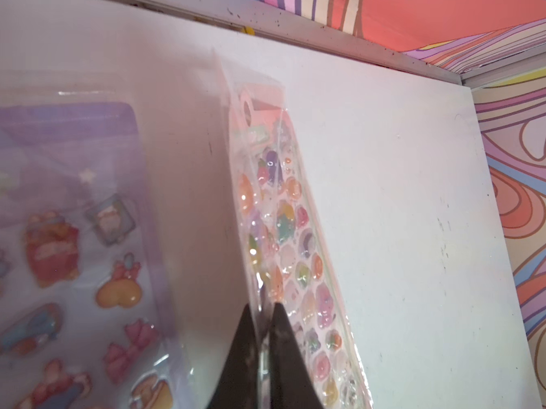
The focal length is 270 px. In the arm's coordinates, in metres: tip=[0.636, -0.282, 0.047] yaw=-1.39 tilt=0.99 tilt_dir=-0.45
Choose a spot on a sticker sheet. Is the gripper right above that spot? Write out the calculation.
Sticker sheet: pixel (22, 313)
Spot straight below the gripper: (227, 311)
Offset right in the image ≈ -0.064 m
Offset up in the image ≈ 0.008 m
Image right, in the arm's axes = (cos(yaw), sin(yaw)) = (cos(-1.39), sin(-1.39)) = (0.180, -0.984)
Image up, in the arm's axes = (-sin(yaw), cos(yaw)) = (0.984, 0.180)
Move = offset right × image right + offset up × image up = -0.064 × (0.180, -0.984) + 0.008 × (0.984, 0.180) = (-0.004, 0.064) m
Goal = tip + move = (0.636, -0.282) + (-0.004, 0.064) = (0.632, -0.218) m
Length of the move = √((-0.004)² + 0.064²) = 0.064 m
Lined up (within 0.02 m)? 0.064 ≥ 0.02, so no
